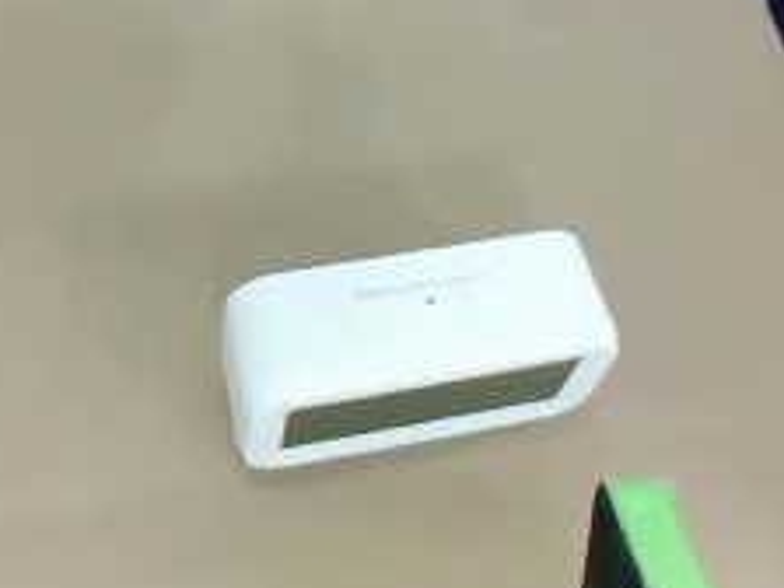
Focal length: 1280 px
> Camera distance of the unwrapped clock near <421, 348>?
42.3cm.
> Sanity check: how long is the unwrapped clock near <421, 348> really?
13.7cm.
